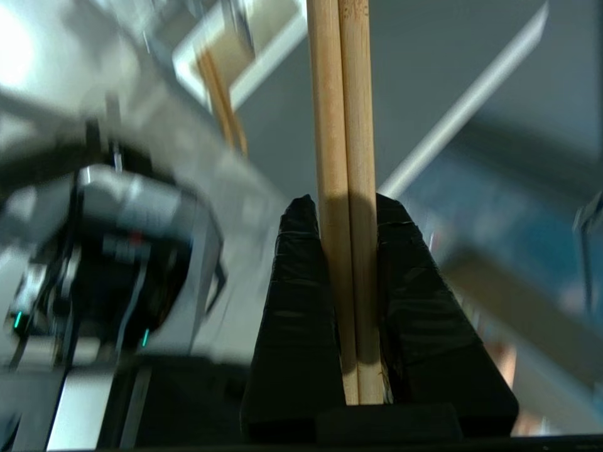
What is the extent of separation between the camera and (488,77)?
404 millimetres

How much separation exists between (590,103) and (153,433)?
0.667 meters

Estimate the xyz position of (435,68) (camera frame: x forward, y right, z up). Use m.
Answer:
(0.444, 0.146, 0.171)

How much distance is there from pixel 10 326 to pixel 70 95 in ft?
1.580

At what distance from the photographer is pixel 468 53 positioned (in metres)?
0.430

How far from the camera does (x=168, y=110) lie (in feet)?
3.173

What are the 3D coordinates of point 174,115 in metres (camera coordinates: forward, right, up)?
(0.980, -0.301, 0.261)

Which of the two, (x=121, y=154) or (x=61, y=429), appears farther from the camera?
(x=121, y=154)

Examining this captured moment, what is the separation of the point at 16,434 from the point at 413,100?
1.807 ft

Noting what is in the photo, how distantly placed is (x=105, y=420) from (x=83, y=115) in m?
0.667

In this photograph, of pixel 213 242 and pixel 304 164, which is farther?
pixel 213 242

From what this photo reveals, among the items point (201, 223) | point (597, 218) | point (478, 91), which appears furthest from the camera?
point (201, 223)

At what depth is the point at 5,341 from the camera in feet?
2.655

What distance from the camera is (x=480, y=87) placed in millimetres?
405

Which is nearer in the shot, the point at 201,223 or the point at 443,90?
the point at 443,90

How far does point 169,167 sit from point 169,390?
666 millimetres

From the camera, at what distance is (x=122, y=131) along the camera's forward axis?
0.941m

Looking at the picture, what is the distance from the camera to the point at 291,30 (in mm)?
472

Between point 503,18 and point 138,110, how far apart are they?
77.4 cm

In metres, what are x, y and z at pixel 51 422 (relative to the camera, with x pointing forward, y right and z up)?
(0.440, -0.268, -0.211)

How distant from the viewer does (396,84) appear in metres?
0.466

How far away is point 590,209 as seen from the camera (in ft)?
2.066

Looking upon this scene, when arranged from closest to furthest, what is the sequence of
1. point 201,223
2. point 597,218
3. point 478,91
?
point 478,91 < point 597,218 < point 201,223
